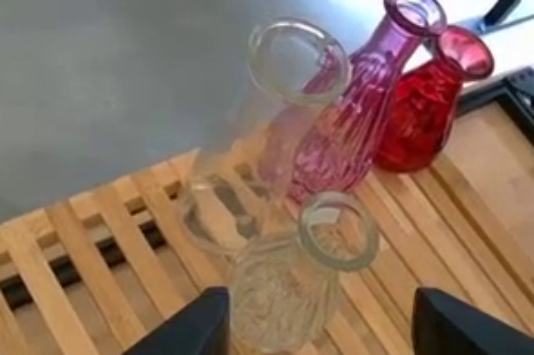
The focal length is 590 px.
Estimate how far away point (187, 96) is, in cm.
174.1
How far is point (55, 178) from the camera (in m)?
1.45
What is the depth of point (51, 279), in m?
0.31
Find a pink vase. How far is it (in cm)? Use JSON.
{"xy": [339, 147], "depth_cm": 36.2}
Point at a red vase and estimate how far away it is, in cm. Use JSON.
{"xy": [424, 104], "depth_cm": 39.2}
